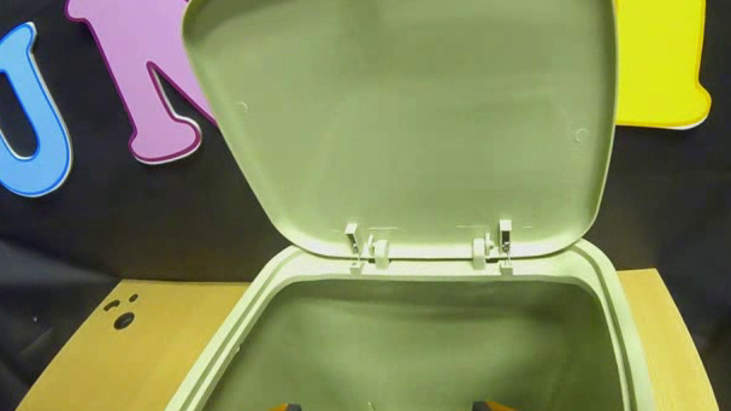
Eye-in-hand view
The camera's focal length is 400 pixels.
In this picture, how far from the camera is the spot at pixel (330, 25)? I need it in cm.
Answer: 14.4 cm
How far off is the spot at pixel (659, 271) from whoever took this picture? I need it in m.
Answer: 0.442 m
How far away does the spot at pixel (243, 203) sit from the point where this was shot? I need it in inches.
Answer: 18.3 in
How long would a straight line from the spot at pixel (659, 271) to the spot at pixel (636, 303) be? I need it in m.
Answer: 0.080 m
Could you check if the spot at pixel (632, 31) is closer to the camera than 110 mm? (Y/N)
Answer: N
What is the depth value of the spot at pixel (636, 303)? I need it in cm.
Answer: 41.8 cm
